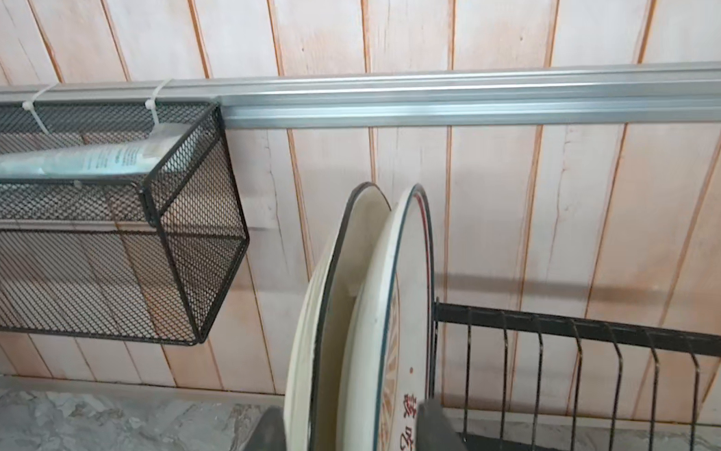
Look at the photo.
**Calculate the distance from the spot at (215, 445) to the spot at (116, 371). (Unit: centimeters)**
~18.6 cm

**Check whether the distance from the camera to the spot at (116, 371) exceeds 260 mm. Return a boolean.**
True

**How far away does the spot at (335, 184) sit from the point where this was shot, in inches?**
About 17.2 in.

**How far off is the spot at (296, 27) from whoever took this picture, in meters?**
Looks like 0.355 m.

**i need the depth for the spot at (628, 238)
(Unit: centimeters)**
Depth: 43.5 cm.

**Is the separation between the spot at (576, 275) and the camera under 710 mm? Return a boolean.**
True

